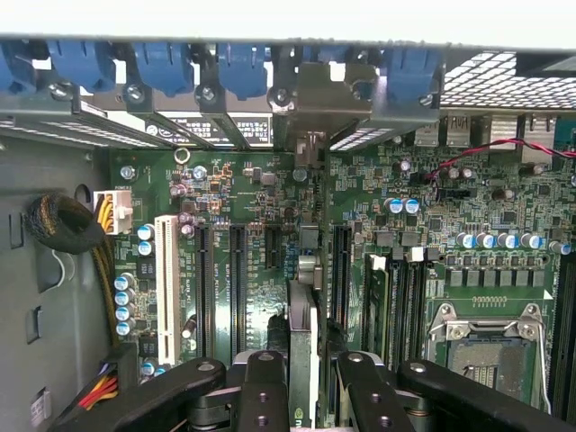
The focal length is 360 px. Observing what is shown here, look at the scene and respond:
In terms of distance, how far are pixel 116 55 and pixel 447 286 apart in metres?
0.211

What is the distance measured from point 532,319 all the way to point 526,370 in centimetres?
3.4

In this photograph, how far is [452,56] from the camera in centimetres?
10.1

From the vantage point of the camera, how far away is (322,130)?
0.130 metres

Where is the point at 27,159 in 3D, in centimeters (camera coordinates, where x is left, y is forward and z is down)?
(10.9, 14.7, -2.5)

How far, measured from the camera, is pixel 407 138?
19.9cm

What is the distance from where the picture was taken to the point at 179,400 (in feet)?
0.285

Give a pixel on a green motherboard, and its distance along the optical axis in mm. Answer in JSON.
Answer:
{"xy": [360, 189], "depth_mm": 212}

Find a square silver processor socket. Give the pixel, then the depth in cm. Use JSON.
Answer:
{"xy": [486, 346], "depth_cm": 22.2}

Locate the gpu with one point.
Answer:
(302, 316)

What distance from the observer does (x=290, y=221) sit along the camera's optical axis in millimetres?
213

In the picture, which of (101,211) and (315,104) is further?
(101,211)

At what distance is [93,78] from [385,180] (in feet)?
0.540

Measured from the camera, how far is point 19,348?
0.146 meters

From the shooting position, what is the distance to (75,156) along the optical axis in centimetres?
18.2

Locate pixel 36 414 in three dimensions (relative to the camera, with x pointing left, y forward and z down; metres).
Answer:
(0.112, 0.157, 0.087)

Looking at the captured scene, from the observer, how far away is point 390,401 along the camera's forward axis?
82 millimetres

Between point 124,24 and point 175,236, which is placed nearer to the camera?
point 124,24

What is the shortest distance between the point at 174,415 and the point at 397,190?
171 millimetres

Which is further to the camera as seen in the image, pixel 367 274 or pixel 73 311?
pixel 367 274
